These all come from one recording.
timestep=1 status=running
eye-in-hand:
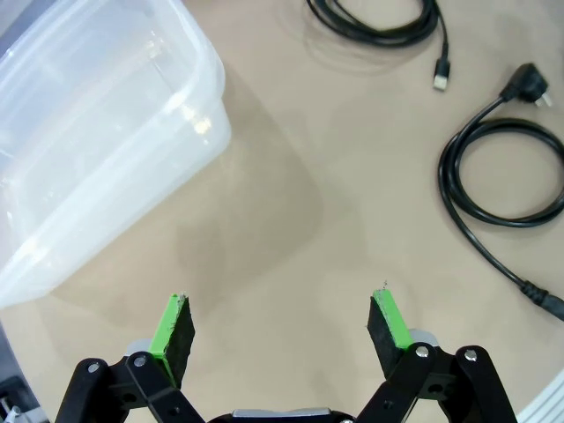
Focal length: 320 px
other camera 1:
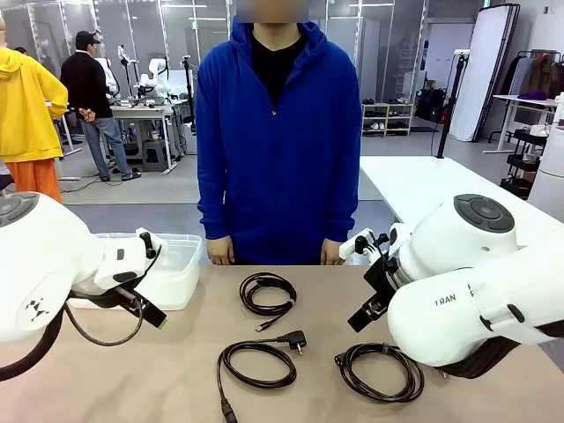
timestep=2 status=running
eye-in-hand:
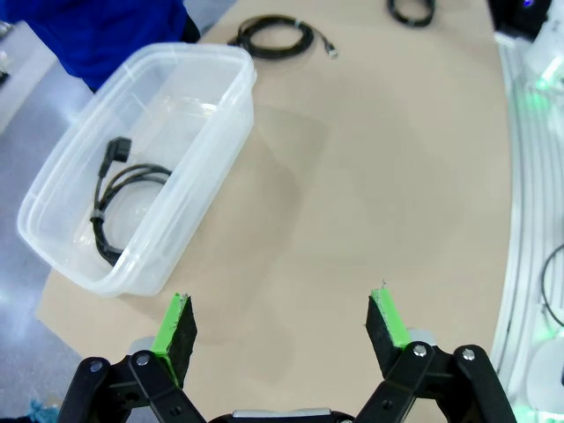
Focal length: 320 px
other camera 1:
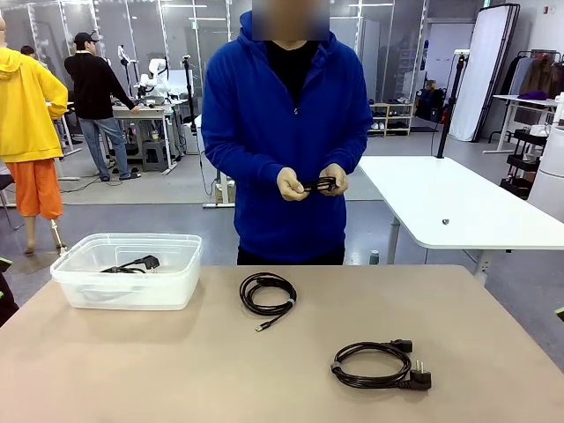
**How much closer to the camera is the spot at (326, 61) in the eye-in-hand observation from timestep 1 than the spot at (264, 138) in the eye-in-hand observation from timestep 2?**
16.7 centimetres

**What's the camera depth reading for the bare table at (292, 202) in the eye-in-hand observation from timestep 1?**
Approximately 26.5 centimetres

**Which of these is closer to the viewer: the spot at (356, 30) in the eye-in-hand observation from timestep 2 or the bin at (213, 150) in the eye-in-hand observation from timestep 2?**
The bin at (213, 150) in the eye-in-hand observation from timestep 2

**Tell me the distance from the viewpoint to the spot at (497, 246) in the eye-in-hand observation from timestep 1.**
Approximately 23.5 centimetres

